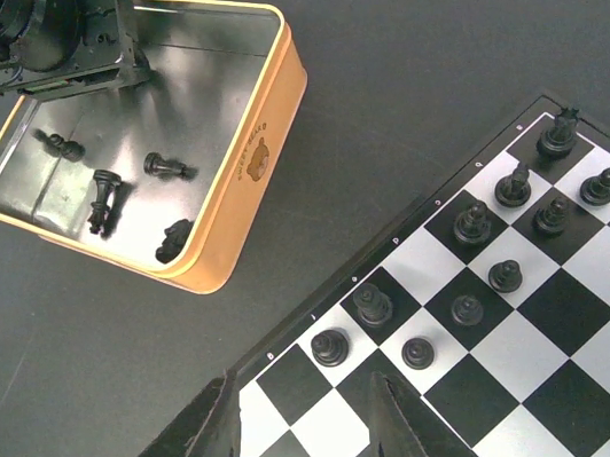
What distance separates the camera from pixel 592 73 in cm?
27.3

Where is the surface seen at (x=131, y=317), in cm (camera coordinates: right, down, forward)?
(-11.6, 5.9, 29.3)

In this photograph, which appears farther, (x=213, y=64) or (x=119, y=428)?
(x=213, y=64)

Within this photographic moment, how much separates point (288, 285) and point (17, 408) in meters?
0.20

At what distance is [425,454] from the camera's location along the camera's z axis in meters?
0.06

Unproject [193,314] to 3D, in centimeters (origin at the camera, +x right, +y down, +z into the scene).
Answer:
(-7.1, 5.5, 28.3)

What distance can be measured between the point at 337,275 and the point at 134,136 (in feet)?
0.66

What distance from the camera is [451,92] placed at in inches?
11.54

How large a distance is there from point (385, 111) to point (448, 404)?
0.603ft

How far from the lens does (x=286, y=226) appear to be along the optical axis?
0.947 ft

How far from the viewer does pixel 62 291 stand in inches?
12.35

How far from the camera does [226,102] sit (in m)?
0.33

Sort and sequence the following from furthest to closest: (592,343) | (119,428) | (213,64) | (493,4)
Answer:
(213,64) → (493,4) → (119,428) → (592,343)

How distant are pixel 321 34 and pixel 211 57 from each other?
8.7cm

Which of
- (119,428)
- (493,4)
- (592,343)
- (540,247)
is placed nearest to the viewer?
(592,343)

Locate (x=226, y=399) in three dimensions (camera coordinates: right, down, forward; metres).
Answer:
(-0.015, 0.032, 0.084)

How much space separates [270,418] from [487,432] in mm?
107

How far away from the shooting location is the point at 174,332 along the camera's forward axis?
0.923 feet

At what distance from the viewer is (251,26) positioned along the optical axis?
301 millimetres

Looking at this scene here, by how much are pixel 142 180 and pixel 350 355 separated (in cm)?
19.9

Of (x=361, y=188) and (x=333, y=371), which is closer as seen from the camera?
(x=333, y=371)

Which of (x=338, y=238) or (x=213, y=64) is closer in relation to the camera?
(x=338, y=238)

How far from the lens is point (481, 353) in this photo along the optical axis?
22.0 cm
